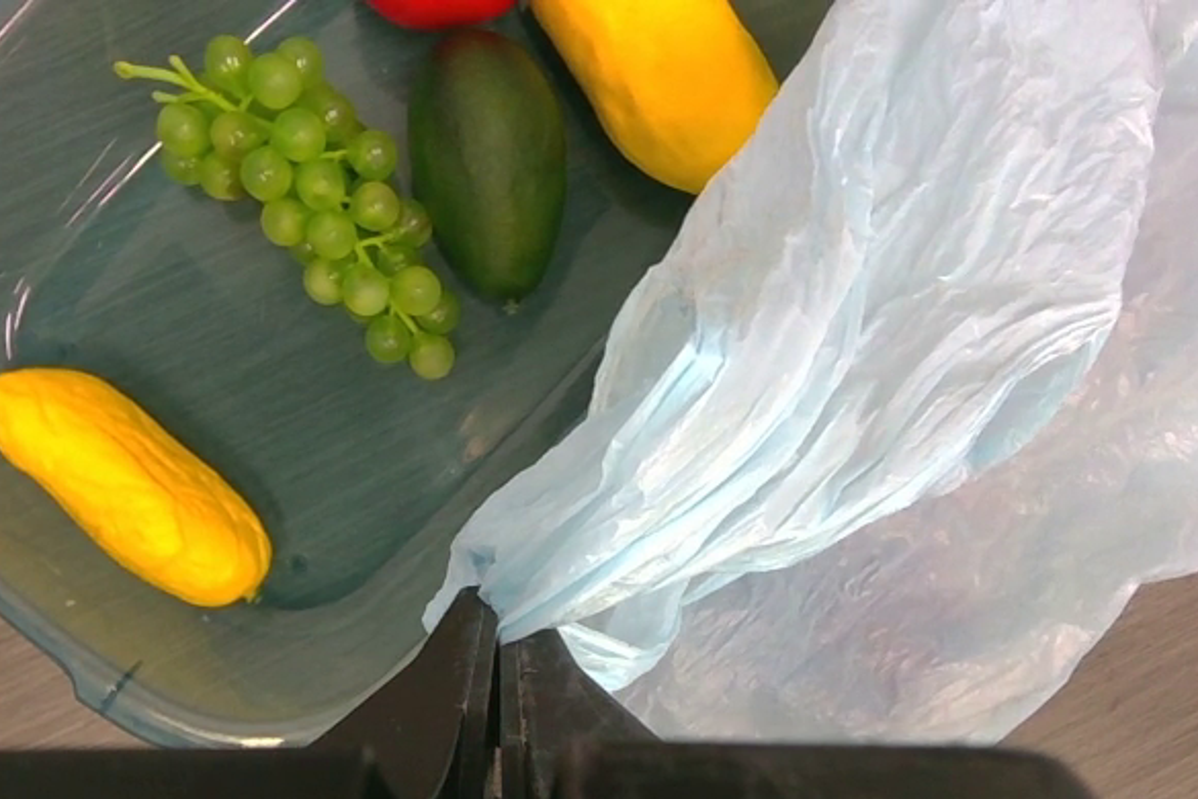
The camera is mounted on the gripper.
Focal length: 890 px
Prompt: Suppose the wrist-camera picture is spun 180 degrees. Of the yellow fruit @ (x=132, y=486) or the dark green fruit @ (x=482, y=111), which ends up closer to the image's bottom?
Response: the dark green fruit

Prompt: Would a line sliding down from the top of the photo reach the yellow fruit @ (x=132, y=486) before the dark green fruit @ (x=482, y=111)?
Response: no

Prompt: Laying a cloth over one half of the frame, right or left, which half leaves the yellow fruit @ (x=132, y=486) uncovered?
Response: right

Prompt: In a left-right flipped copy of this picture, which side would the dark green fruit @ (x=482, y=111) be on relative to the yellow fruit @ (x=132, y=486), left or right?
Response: left

